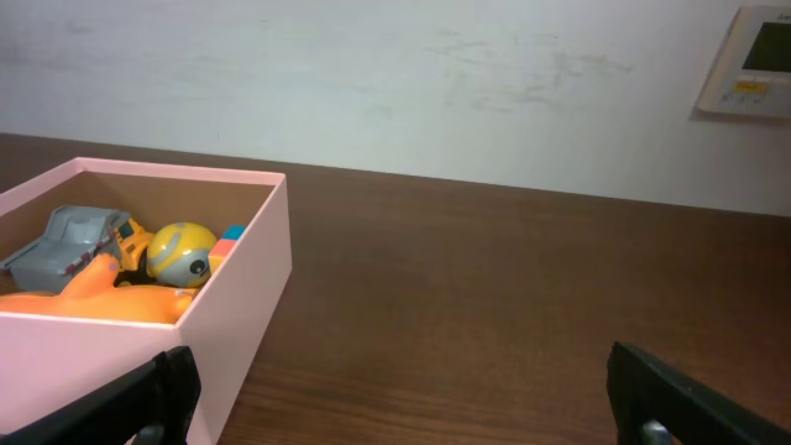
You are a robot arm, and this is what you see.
1. How far is the glossy rounded yellow toy @ (182, 242) from the end effector fingertips? I need it in cm.
29.5 centimetres
2. To get my fingers lined up with the orange toy @ (89, 298), which way and how far do I move sideways? I need it in cm.
19.2 centimetres to the left
3. In gripper-forward terms, how far away is the orange toy @ (89, 298) from the tips? I need it in cm.
13.5 centimetres
